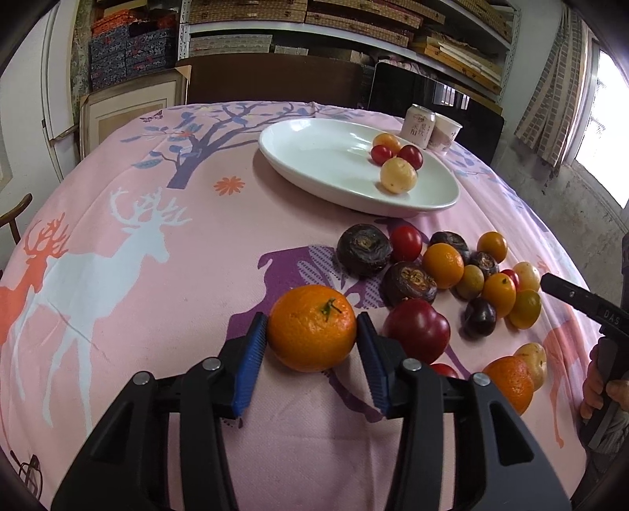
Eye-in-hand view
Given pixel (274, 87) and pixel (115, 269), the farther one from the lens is pixel (274, 87).
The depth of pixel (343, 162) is 297 mm.
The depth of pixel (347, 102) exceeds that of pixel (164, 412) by 950 mm.
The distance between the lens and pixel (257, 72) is 844 mm.
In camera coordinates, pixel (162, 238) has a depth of 173 mm.
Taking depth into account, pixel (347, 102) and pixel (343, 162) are 973 mm apart.
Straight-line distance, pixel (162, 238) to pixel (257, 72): 1078 mm.
